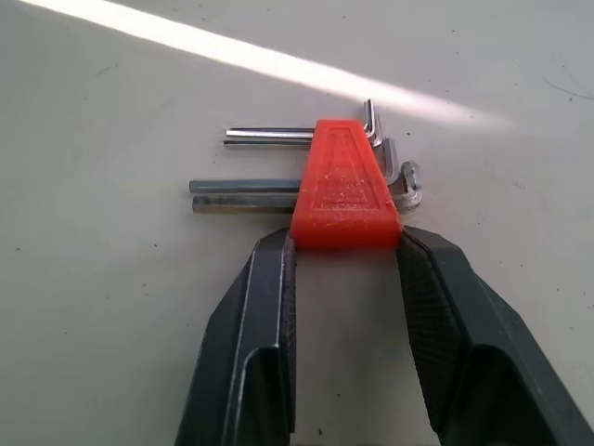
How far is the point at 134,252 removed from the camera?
0.10 meters

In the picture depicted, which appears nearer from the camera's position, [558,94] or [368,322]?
[368,322]

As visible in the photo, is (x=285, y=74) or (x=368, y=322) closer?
(x=368, y=322)

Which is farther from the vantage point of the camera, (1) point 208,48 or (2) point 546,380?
(1) point 208,48

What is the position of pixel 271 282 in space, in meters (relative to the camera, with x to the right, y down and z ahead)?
(-0.004, 0.011, 0.067)

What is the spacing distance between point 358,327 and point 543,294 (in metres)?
0.05

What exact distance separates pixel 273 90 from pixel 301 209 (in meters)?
0.06

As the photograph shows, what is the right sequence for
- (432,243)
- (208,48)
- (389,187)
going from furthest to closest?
(208,48) → (389,187) → (432,243)

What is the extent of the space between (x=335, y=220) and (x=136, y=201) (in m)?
0.06

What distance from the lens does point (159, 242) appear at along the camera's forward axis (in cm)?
10.1

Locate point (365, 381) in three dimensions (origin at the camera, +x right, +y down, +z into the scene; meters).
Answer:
(0.016, 0.035, 0.081)

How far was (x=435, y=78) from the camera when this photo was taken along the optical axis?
0.14m

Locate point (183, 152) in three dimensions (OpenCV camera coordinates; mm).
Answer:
(-35, -22, 116)

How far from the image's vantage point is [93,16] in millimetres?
154

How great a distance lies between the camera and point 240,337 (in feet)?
0.19

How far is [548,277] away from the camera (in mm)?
99

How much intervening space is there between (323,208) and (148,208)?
52 mm

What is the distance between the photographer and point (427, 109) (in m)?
0.13

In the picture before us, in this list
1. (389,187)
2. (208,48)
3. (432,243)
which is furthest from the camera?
(208,48)

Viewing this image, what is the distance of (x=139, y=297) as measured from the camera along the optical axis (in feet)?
0.30

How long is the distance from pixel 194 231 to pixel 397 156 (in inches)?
2.67

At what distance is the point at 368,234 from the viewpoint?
0.09 m

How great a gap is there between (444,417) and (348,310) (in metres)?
0.03
